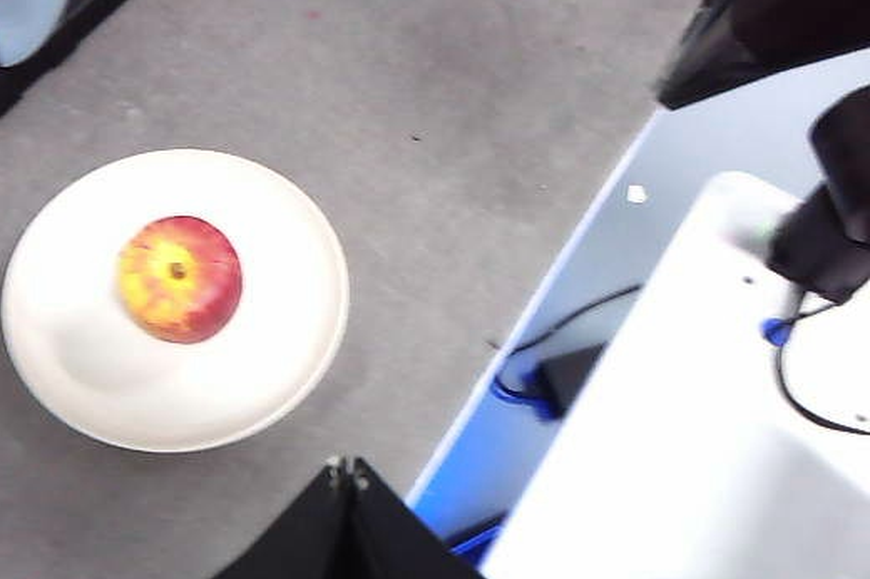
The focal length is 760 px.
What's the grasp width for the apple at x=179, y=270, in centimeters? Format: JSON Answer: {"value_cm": 7.4}
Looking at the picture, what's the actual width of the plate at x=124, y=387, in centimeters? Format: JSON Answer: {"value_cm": 20.4}
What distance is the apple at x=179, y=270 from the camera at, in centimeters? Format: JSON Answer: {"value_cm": 44.3}
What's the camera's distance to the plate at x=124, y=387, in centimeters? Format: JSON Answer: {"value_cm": 45.1}
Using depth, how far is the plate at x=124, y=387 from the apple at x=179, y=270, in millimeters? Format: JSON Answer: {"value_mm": 77}
